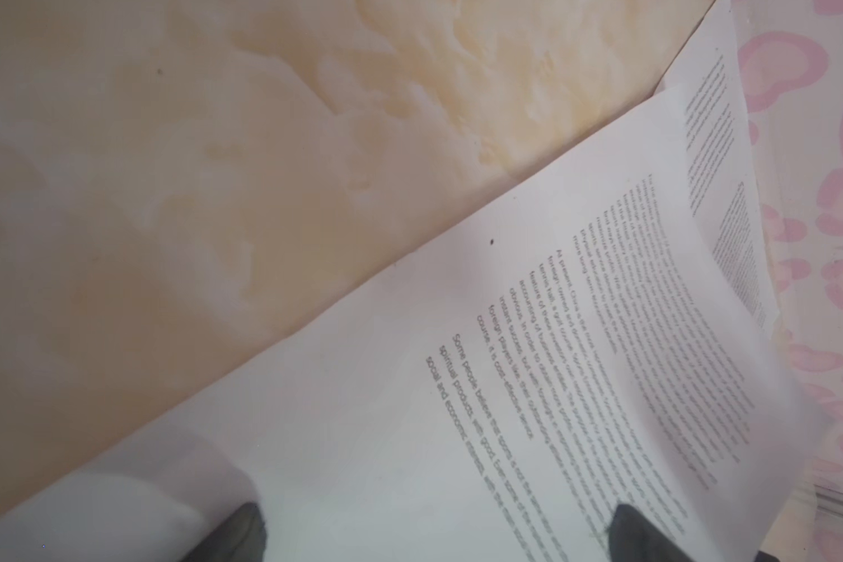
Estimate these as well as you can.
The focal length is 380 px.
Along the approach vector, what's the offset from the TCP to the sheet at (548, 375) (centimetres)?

about 6.9 centimeters

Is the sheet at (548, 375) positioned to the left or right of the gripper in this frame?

right

